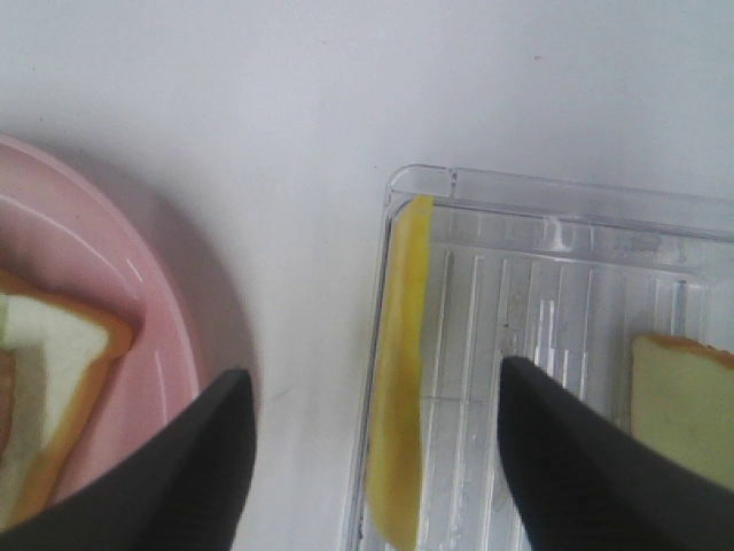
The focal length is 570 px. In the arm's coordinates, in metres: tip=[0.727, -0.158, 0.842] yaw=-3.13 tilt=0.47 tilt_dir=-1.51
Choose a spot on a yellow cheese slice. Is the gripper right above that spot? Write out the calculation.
Yellow cheese slice: at (400, 379)
Where the gripper would land: (368, 385)
Offset right in the picture ≈ 0.008 m
Offset up in the picture ≈ 0.003 m
Picture right, in the arm's axes = (cos(yaw), sin(yaw)) = (cos(-3.13), sin(-3.13)) = (-1.000, -0.012)
Picture up, in the arm's axes = (-sin(yaw), cos(yaw)) = (0.012, -1.000)
Move = offset right × picture right + offset up × picture up = 0.008 × (-1.000, -0.012) + 0.003 × (0.012, -1.000) = (-0.008, -0.003) m
Target = tip + move = (0.727, -0.158) + (-0.008, -0.003) = (0.719, -0.161) m
Distance to move = √((-0.008)² + (-0.003)²) = 0.009 m
Lined up (within 0.02 m)? 0.009 < 0.02, so yes
